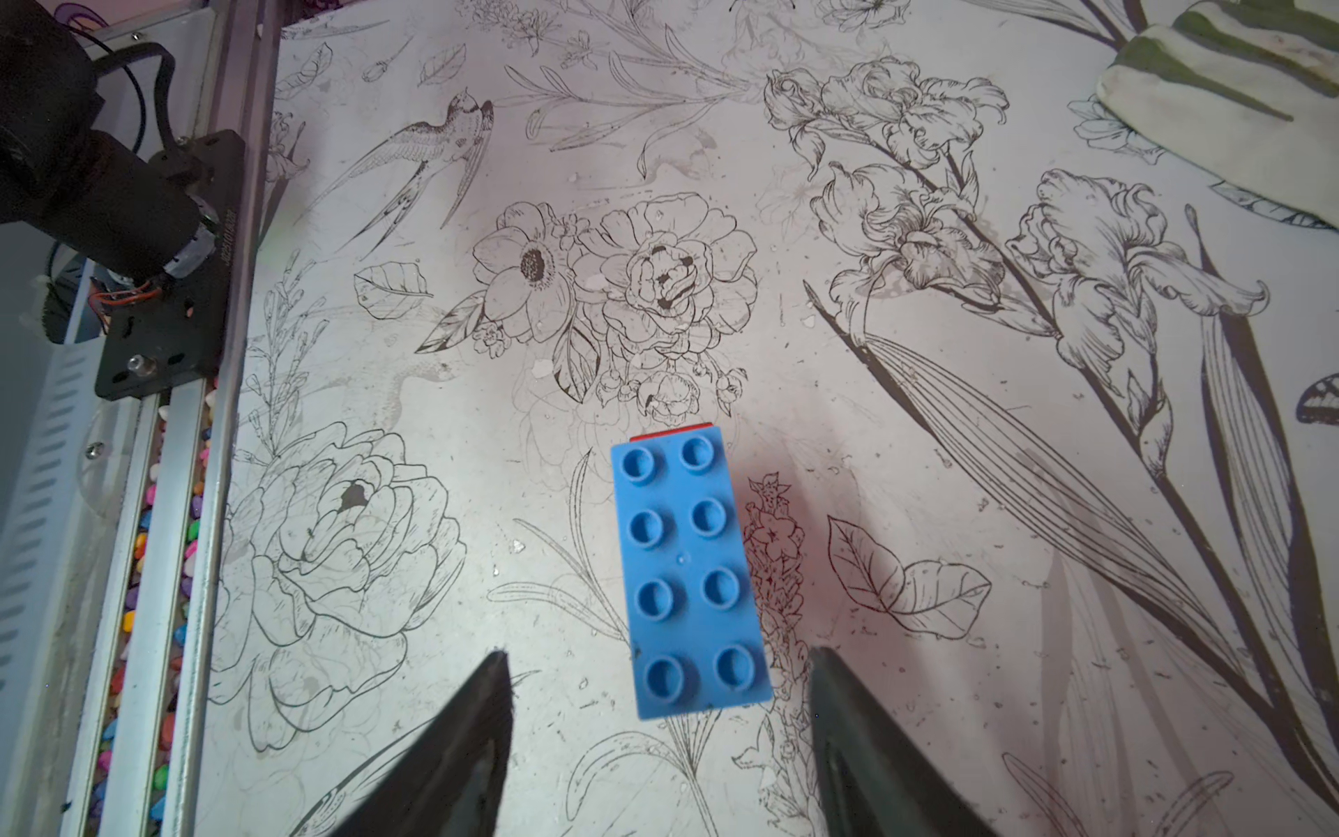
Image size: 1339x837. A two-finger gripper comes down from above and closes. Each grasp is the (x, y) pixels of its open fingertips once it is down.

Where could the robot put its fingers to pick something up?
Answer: [[603, 584], [778, 552]]

